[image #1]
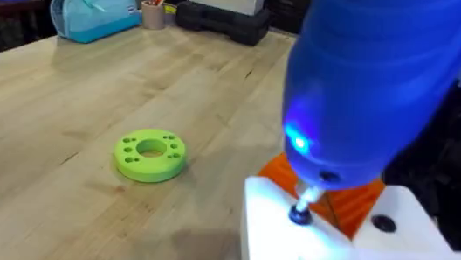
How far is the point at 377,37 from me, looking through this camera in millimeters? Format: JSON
{"result_mm": 74}
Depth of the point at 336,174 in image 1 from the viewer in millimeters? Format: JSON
{"result_mm": 102}
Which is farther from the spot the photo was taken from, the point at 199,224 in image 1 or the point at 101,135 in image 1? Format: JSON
{"result": "point at 101,135 in image 1"}
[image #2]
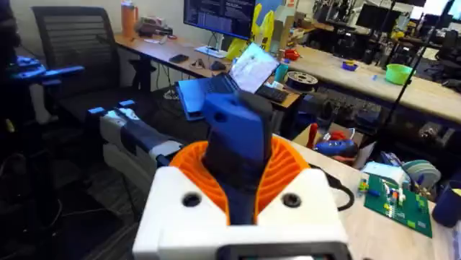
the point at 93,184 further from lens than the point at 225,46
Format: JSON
{"result": false}
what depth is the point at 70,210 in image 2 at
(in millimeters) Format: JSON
{"result_mm": 1518}
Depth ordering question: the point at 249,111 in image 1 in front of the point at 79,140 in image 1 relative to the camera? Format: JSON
{"result": false}
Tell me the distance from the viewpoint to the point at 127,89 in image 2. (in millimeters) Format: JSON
{"result_mm": 1960}
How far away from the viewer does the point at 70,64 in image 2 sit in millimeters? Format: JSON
{"result_mm": 1746}
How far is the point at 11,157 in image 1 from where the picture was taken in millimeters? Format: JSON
{"result_mm": 392}
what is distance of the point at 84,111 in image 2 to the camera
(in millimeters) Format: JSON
{"result_mm": 1617}
